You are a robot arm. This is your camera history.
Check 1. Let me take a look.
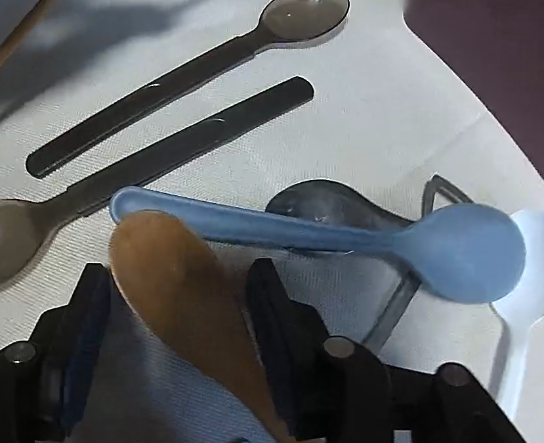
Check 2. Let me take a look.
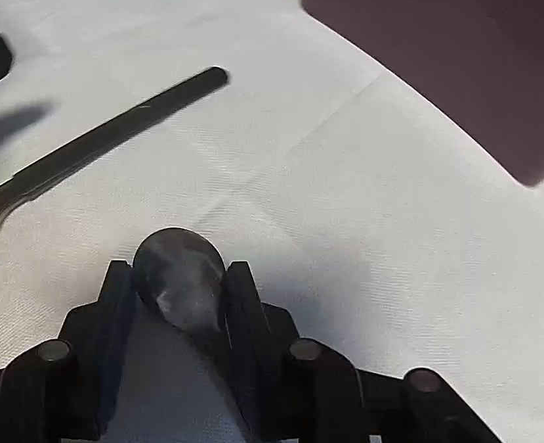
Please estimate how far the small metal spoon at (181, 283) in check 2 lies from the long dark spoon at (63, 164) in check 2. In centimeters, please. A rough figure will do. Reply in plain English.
The distance separating the small metal spoon at (181, 283) in check 2 and the long dark spoon at (63, 164) in check 2 is roughly 7 centimeters.
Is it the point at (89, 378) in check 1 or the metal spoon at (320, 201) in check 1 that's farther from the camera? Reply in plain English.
When the point at (89, 378) in check 1 and the metal spoon at (320, 201) in check 1 are compared by camera distance, the farther is the metal spoon at (320, 201) in check 1.
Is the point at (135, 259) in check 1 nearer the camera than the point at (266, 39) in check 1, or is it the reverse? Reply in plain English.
Out of the point at (135, 259) in check 1 and the point at (266, 39) in check 1, closest to the camera is the point at (135, 259) in check 1.
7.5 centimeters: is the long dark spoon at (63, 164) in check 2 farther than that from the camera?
yes
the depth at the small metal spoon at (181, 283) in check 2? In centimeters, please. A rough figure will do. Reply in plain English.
The small metal spoon at (181, 283) in check 2 lies at roughly 11 centimeters from the camera.
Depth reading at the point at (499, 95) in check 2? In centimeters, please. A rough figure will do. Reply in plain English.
The camera is separated from the point at (499, 95) in check 2 by 16 centimeters.
